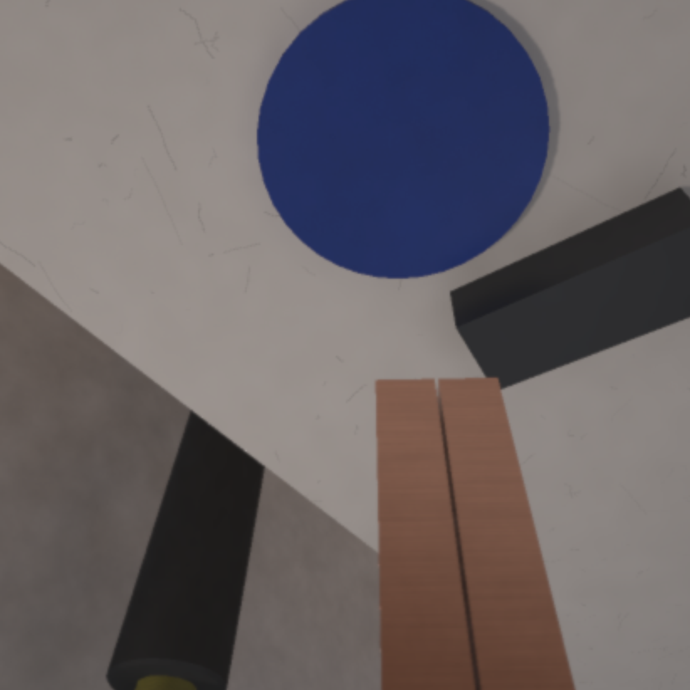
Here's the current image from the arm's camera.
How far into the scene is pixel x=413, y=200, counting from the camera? Roughly 207 mm.
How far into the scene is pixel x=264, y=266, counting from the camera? Roughly 231 mm.
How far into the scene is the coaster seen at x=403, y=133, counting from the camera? Roughly 193 mm.
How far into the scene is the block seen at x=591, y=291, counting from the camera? Roughly 205 mm.
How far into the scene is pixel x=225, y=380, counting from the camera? Roughly 271 mm.
